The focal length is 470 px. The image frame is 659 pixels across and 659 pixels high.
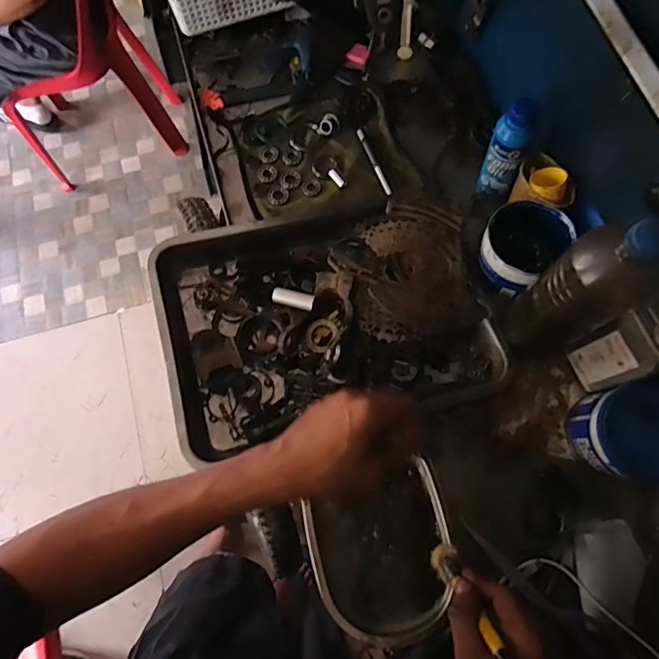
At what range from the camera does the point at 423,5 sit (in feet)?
2.554

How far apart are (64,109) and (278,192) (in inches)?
62.51

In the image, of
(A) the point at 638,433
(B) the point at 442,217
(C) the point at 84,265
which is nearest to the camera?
(A) the point at 638,433

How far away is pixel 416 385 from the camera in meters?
0.581

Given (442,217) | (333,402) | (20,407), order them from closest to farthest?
(333,402) < (442,217) < (20,407)

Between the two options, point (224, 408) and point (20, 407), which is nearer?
point (224, 408)

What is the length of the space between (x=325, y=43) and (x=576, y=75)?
36.6cm

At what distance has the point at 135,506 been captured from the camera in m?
0.365

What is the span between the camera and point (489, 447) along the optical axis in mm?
577

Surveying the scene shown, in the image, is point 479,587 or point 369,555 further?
point 369,555

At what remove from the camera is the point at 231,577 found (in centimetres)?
78.8

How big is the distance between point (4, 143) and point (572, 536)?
2128mm

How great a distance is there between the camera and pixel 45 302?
5.092 ft

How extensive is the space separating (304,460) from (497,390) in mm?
288

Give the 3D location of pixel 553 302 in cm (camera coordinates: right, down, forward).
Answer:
(21.5, -2.6, 45.8)

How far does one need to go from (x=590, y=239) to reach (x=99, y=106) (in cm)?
197.7

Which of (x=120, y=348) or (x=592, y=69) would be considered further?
(x=120, y=348)

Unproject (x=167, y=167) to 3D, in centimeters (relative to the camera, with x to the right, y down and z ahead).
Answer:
(-60.2, -60.1, 173.2)

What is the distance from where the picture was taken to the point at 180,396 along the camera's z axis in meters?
0.518

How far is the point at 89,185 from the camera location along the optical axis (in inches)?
67.06

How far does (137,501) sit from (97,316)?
135.0cm

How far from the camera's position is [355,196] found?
2.217 ft

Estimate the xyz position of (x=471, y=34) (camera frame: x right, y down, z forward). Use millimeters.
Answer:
(205, -427, 689)
